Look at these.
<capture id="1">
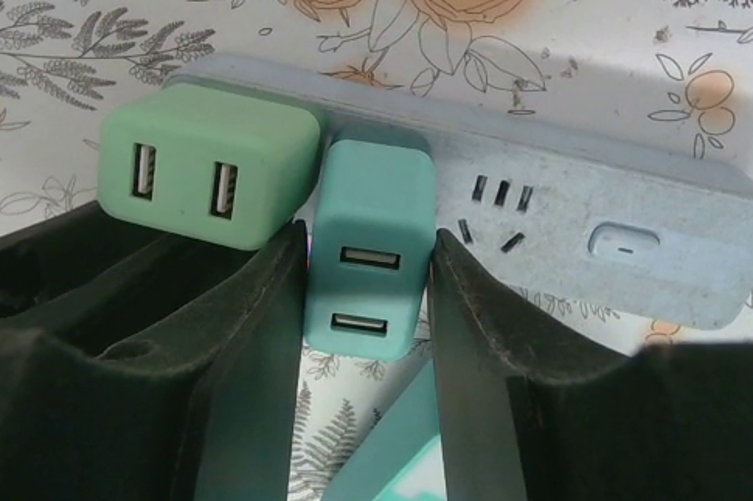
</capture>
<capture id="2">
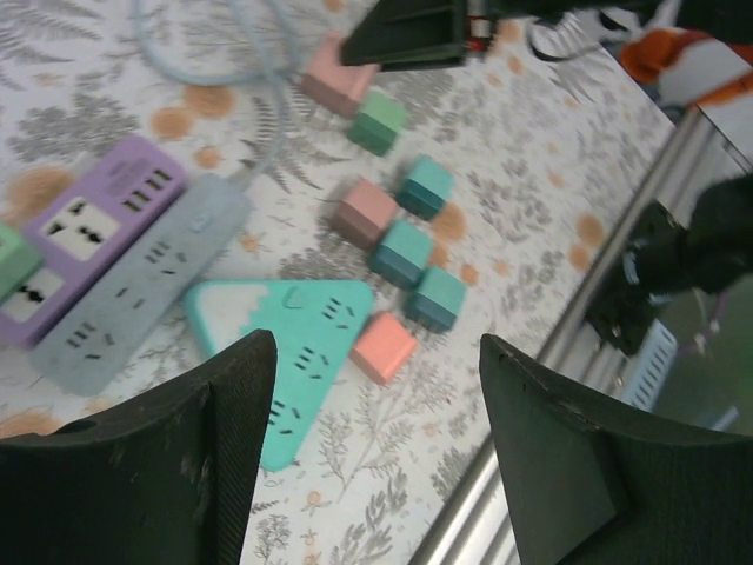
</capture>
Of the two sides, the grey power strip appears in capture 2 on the left.
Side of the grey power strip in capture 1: right.
